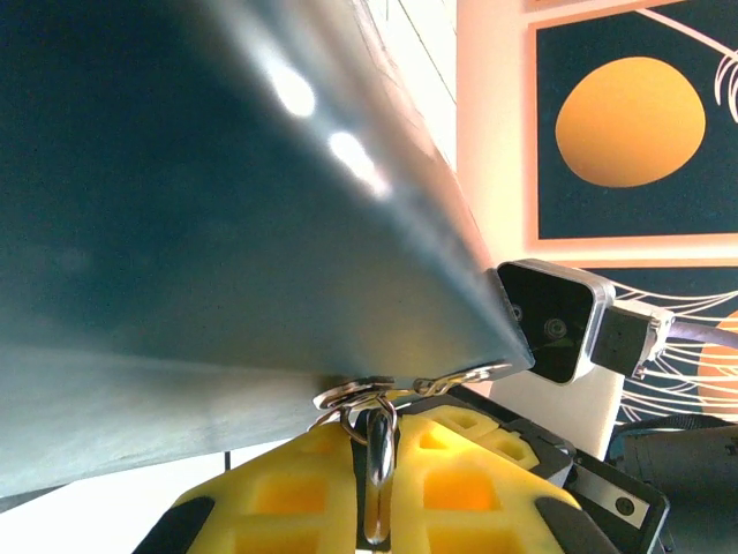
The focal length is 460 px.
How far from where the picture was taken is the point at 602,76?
24.82 inches

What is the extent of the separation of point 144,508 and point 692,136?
717 millimetres

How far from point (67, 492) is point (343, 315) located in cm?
11.5

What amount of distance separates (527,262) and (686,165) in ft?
1.82

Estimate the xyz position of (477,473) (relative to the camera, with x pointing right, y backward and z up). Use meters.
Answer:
(0.017, -0.070, -0.030)

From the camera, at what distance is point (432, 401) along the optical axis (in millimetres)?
176

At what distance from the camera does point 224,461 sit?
184 millimetres

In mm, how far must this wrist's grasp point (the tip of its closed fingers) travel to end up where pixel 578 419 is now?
126

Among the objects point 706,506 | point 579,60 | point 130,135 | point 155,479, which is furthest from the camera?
point 579,60

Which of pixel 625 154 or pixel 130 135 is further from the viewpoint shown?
pixel 625 154

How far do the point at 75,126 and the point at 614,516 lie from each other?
0.629 feet

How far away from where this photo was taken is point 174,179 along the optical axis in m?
0.04

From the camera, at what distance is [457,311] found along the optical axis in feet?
0.23

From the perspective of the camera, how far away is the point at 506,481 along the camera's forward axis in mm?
67

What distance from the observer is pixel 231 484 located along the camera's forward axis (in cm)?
6.7

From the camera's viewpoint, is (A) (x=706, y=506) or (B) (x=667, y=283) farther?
(B) (x=667, y=283)

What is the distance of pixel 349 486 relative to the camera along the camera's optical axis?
6.6 cm

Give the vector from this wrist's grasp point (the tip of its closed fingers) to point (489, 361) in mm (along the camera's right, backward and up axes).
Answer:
(24, -2, 17)

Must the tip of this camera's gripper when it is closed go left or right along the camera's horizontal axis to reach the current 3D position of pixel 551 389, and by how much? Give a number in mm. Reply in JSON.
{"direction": "right", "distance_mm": 76}

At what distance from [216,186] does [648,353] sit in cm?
18.5

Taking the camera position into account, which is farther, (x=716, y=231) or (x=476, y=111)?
(x=476, y=111)

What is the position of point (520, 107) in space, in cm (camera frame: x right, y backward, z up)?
(22.7, -66.9, 25.3)

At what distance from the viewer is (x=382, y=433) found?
0.247 feet

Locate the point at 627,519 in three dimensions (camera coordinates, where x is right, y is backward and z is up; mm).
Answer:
(90, -156, -83)

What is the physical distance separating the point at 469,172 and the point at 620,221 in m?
0.22

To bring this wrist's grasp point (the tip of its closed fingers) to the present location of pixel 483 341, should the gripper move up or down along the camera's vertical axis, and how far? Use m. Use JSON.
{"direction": "up", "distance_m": 0.023}

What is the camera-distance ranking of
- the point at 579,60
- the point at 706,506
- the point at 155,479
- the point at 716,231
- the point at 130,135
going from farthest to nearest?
the point at 579,60 > the point at 716,231 > the point at 706,506 > the point at 155,479 > the point at 130,135
